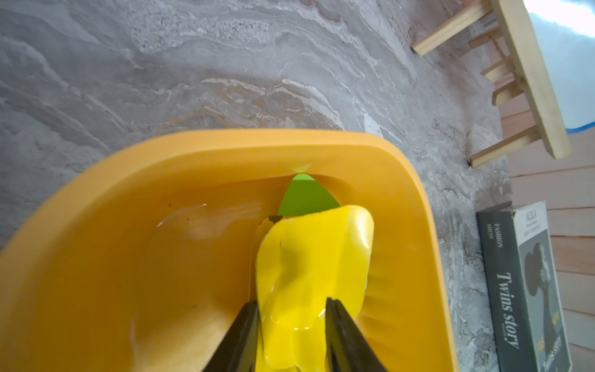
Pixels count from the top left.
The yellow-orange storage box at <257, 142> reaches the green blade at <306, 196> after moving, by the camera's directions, 2.0 cm right, 1.9 cm down and 5.8 cm forward.
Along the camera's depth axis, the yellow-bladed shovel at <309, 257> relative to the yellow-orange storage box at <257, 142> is farther.
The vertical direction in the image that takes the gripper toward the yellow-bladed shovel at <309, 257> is up.
